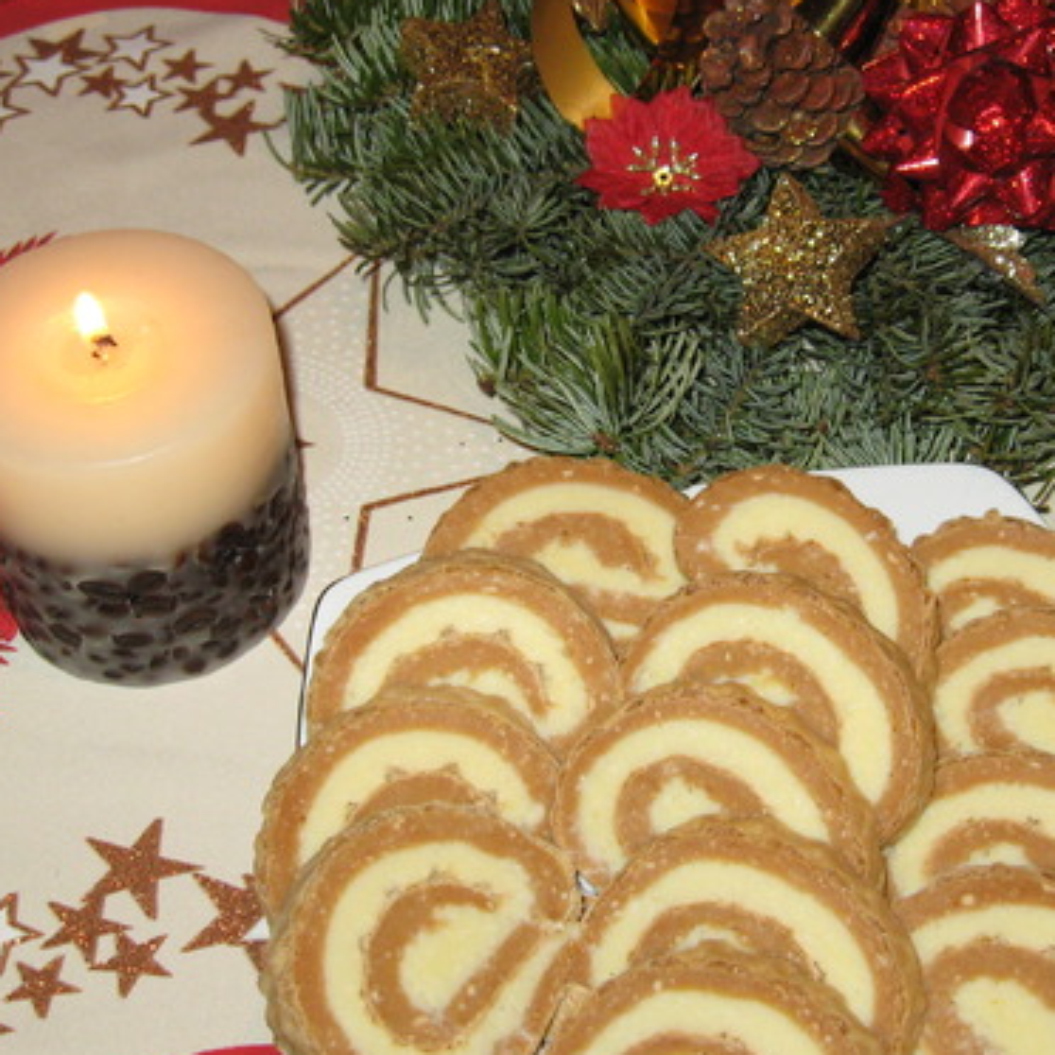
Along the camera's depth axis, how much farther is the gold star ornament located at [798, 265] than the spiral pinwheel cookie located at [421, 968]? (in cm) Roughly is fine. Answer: 8 cm
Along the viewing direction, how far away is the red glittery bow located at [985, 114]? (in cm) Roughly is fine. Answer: 52 cm
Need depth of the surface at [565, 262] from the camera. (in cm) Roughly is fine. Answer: 58 cm
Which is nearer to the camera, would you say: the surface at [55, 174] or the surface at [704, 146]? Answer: the surface at [704, 146]
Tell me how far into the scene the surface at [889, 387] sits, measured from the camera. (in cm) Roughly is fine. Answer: 56 cm
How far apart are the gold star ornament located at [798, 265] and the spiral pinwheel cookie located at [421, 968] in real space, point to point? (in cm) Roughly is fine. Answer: 19 cm
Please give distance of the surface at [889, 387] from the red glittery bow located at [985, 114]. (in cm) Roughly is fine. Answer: 8 cm
